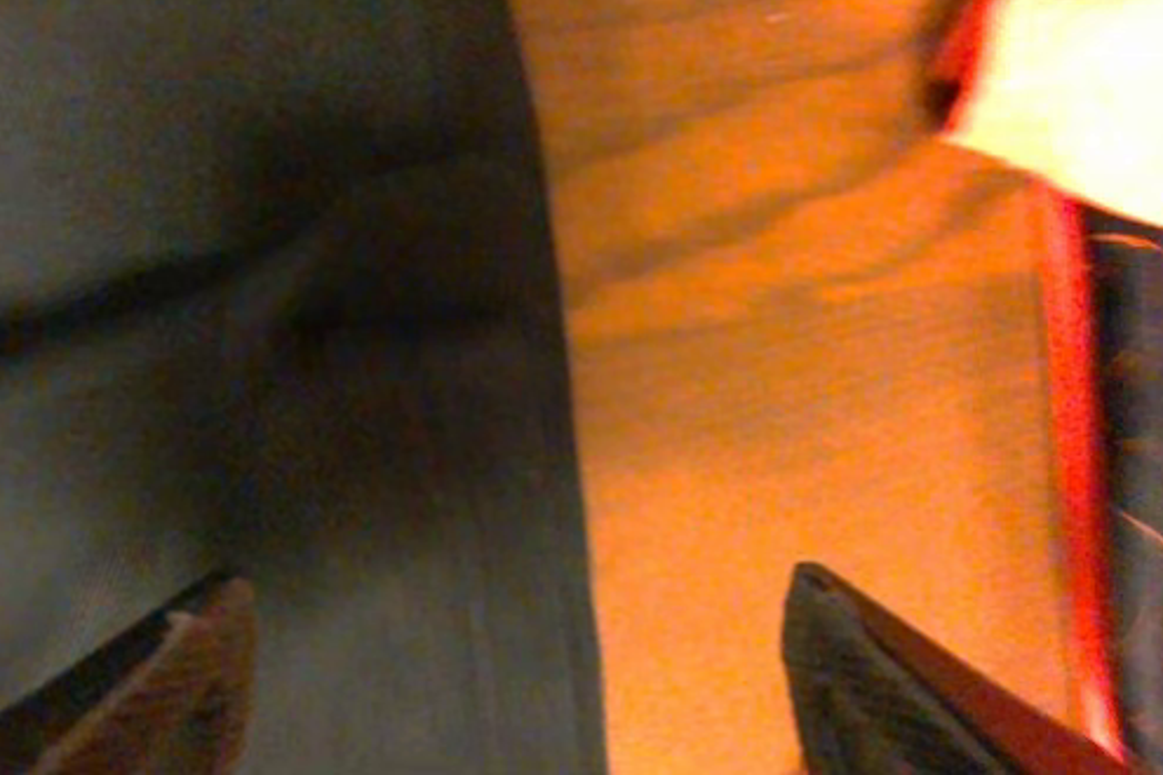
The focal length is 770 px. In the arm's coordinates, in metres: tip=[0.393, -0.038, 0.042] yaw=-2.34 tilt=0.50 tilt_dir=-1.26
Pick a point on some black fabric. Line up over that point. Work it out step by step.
Black fabric: at (210, 113)
Going straight down, the gripper lands at: (445, 533)
Gap right in the picture ≈ -0.043 m
Gap up in the picture ≈ 0.076 m
Picture right, in the arm's axes = (cos(yaw), sin(yaw)) = (cos(-2.34), sin(-2.34)) = (-0.696, -0.718)
Picture up, in the arm's axes = (-sin(yaw), cos(yaw)) = (0.718, -0.696)
Move = gap right · picture right + gap up · picture up = -0.043 · (-0.696, -0.718) + 0.076 · (0.718, -0.696) = (0.084, -0.022) m
New position = tip + move = (0.393, -0.038) + (0.084, -0.022) = (0.477, -0.060) m
Length of the move = √(0.084² + (-0.022)²) = 0.087 m
Lined up to begin with (within 0.02 m)? 0.087 ≥ 0.02, so no
